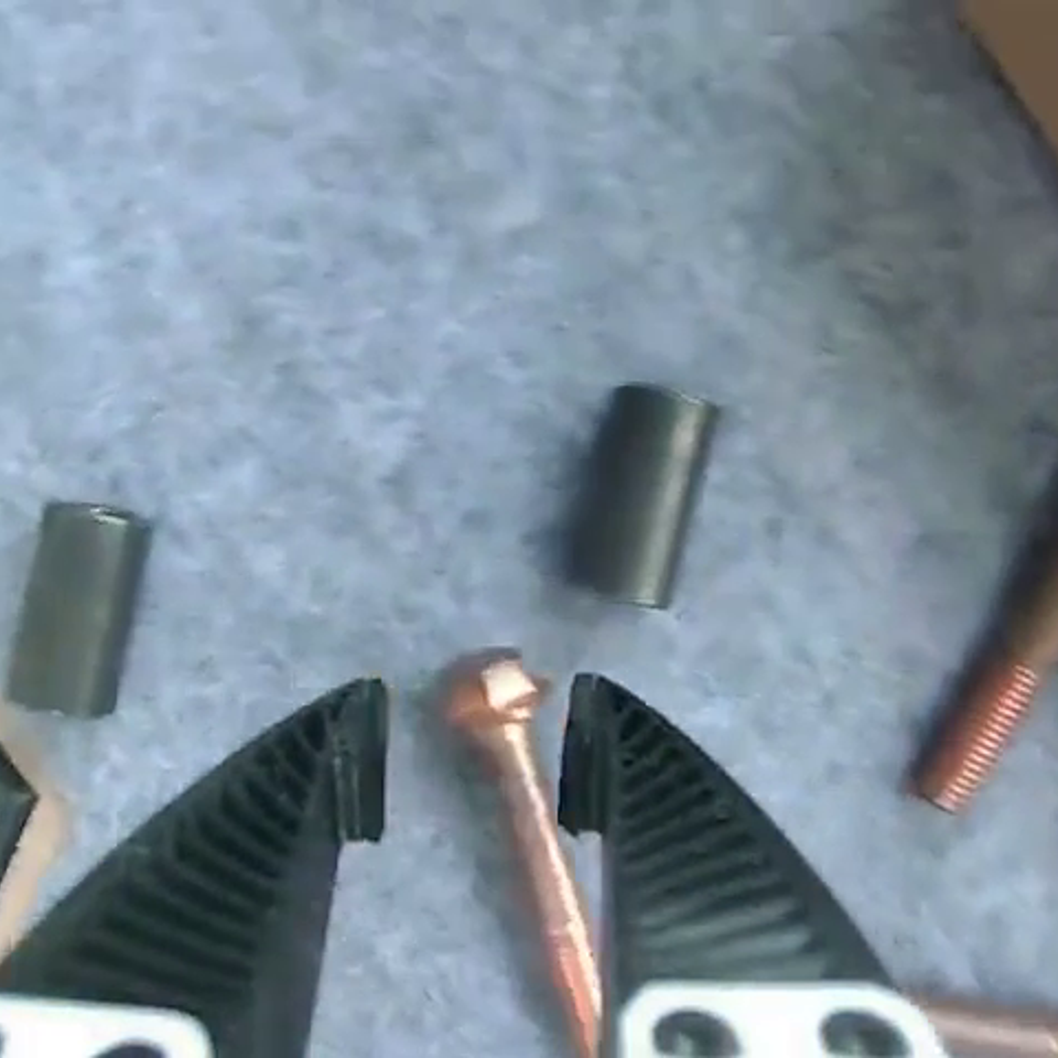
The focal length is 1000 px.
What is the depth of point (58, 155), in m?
0.186
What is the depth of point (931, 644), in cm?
17.4
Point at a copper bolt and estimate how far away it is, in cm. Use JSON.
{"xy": [516, 772], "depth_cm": 17.2}
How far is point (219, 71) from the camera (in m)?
0.186
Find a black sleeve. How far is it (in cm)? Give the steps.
Location: (638, 523)
Edges: (611, 597), (666, 388)
Span in pixels = sqrt((666 - 611)^2 + (597 - 388)^2) = 216 px
True span ≈ 3.6 cm
Depth = focal length * true span / span in pixels = 1000 * 3.6 / 216 = 16.7 cm
